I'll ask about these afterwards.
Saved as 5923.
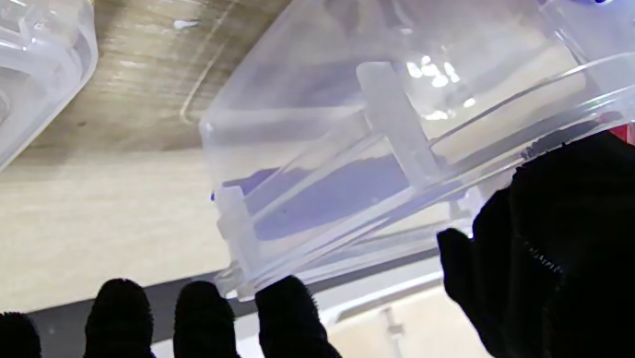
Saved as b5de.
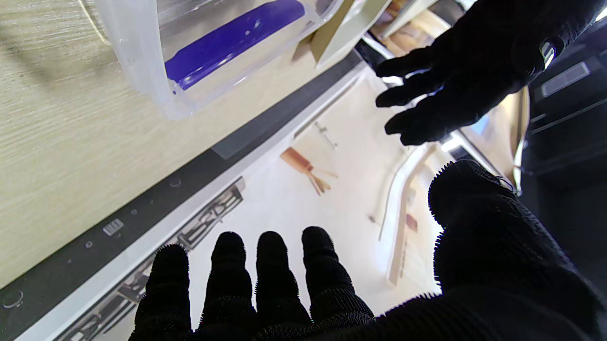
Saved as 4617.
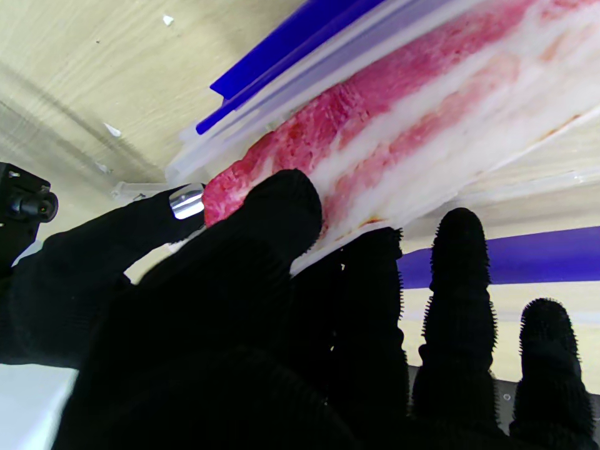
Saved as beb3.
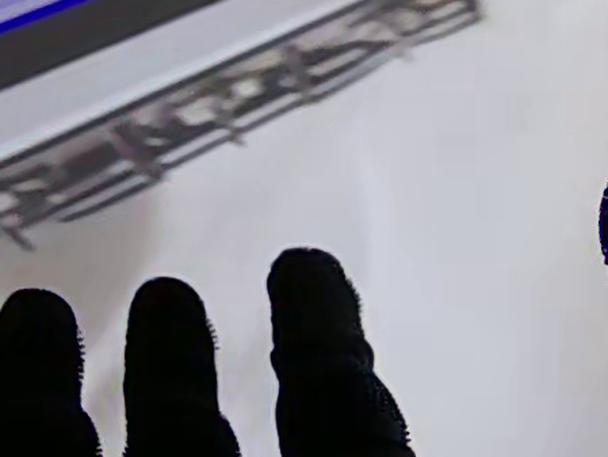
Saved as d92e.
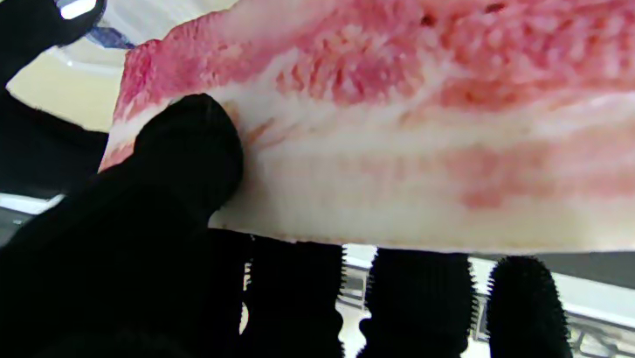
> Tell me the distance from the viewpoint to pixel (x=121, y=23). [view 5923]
123mm
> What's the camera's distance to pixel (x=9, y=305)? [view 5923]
359mm
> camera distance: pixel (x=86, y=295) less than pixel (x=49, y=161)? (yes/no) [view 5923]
No
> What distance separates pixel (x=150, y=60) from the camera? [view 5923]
143mm
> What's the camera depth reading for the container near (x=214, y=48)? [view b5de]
223mm
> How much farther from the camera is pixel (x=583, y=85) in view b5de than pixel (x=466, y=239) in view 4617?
2218mm
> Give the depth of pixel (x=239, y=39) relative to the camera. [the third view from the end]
160mm
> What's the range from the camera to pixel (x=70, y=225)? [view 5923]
249mm
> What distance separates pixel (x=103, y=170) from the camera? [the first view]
201mm
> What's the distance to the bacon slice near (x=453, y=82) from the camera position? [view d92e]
96mm
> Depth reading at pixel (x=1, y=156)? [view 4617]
391mm
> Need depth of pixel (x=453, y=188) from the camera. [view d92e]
95mm
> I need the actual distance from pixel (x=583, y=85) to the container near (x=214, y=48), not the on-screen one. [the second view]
3538mm
